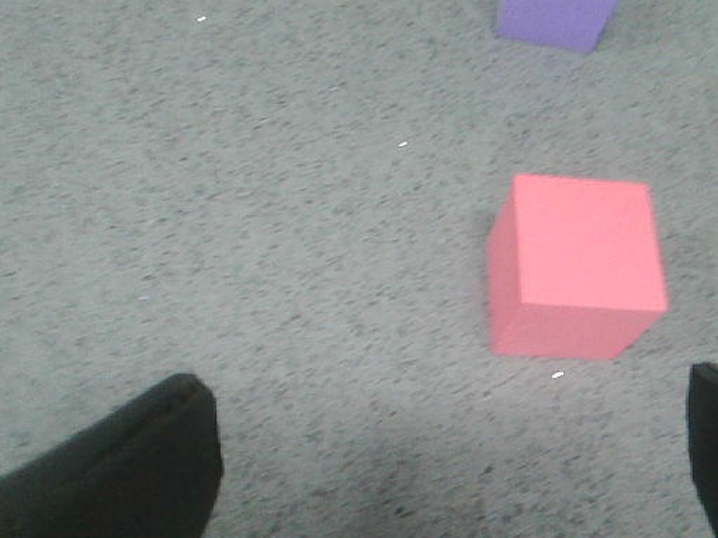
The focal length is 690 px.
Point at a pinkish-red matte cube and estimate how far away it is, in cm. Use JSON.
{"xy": [576, 276], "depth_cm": 27.5}
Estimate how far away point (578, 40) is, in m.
0.41
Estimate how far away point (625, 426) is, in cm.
31.3
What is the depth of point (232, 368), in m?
0.30
